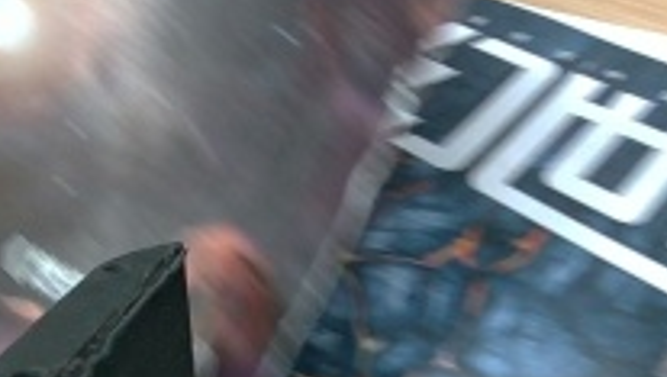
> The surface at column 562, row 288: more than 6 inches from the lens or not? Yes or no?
No.
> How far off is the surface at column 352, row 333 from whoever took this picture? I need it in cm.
The z-distance from the camera to the surface at column 352, row 333 is 13.0 centimeters.
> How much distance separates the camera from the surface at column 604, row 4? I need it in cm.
Seen from the camera, the surface at column 604, row 4 lies at a depth of 21.2 centimeters.
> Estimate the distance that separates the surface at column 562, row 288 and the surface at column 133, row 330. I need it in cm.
The straight-line distance between the surface at column 562, row 288 and the surface at column 133, row 330 is 7.8 centimeters.
